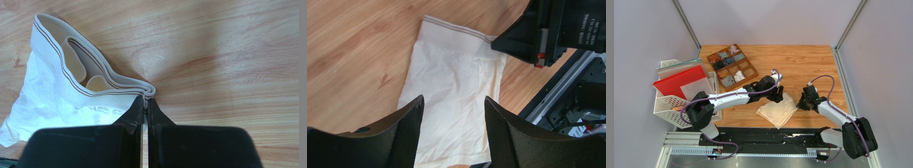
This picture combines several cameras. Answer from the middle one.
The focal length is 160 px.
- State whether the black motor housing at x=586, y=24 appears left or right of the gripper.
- Right
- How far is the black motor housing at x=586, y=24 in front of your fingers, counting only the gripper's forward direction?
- 64 mm
